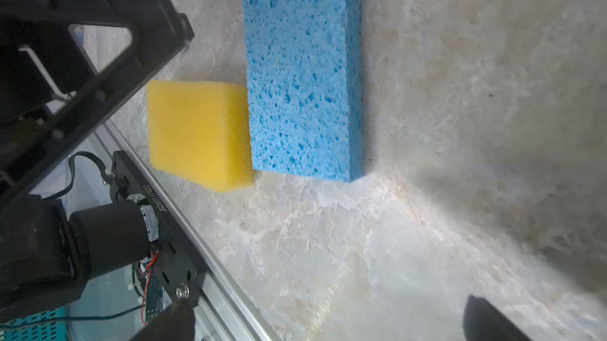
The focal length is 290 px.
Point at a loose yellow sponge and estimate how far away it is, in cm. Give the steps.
Pixel: (198, 135)
Edges: (197, 82), (203, 186)
Apparent size = sqrt((203 - 197)^2 + (186 - 82)^2) = 104 px
Real size ≈ 6.9 cm
Distance = focal length * real size / apparent size = 290 * 6.9 / 104 = 19.2 cm
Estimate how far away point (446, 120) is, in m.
0.133
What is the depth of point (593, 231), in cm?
10.6
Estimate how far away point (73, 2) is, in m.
0.083
